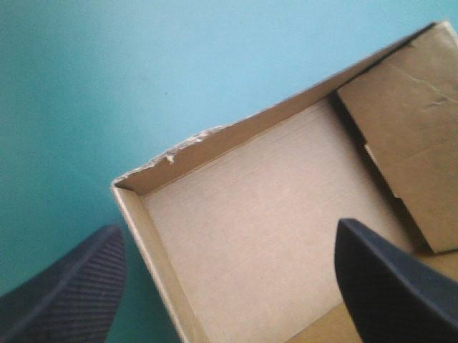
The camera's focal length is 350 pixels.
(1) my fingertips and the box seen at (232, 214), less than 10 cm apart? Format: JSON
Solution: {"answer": false}
